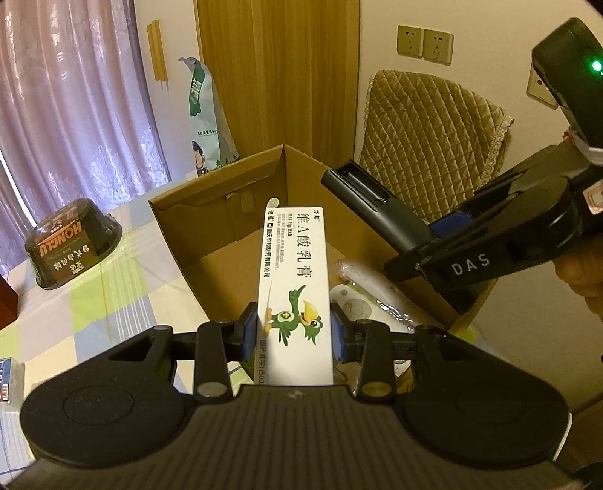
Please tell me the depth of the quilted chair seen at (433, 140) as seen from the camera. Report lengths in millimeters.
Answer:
620 mm
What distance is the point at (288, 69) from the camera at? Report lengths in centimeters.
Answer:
61.9 cm
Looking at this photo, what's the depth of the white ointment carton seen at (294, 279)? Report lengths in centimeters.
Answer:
15.0 cm
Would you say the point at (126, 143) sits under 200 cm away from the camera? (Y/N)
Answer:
Y
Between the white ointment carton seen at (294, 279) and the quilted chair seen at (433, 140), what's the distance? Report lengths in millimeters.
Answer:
649 mm
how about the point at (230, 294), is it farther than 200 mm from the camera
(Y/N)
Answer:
Y
